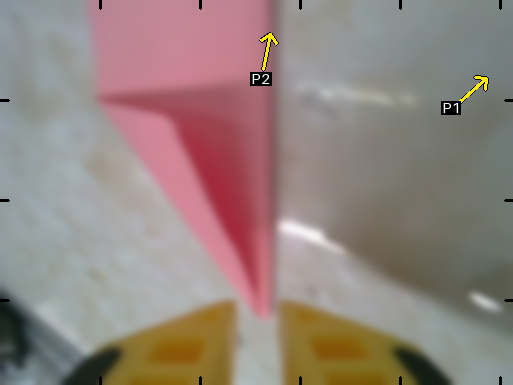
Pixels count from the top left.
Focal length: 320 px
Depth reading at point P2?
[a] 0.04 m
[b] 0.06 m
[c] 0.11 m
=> [c]
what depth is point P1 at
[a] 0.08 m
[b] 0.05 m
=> [a]
